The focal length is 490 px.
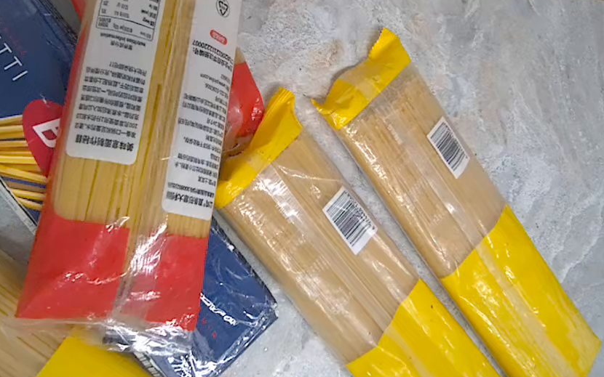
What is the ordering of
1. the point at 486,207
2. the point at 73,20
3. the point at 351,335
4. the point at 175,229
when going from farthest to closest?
1. the point at 486,207
2. the point at 351,335
3. the point at 73,20
4. the point at 175,229

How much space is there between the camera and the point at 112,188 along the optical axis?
0.242 metres

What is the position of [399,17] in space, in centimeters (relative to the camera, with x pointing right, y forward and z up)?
(7.9, 38.3, 13.0)

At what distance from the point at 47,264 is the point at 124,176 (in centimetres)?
5.1

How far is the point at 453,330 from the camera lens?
0.366 meters

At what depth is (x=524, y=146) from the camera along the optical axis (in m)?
0.431

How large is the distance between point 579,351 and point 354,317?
0.215 m

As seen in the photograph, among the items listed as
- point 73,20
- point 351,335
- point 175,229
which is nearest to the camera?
point 175,229

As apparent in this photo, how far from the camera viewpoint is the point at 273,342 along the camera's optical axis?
1.103ft

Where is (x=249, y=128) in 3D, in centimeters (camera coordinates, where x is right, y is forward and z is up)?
(-3.5, 32.1, 3.8)

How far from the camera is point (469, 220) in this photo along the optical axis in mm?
375

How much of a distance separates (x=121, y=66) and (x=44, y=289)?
0.349ft

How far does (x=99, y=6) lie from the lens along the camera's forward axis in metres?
0.245

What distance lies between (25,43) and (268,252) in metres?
0.177

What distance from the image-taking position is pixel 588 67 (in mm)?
467

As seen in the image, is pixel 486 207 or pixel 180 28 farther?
pixel 486 207

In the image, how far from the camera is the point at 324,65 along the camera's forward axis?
0.357 metres

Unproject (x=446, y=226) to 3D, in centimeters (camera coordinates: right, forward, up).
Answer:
(10.6, 36.8, -2.5)

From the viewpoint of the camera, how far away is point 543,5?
448 mm

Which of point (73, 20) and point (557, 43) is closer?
point (73, 20)

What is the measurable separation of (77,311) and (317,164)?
15.9 cm

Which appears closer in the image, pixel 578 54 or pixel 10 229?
pixel 10 229

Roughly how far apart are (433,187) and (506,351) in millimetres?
132
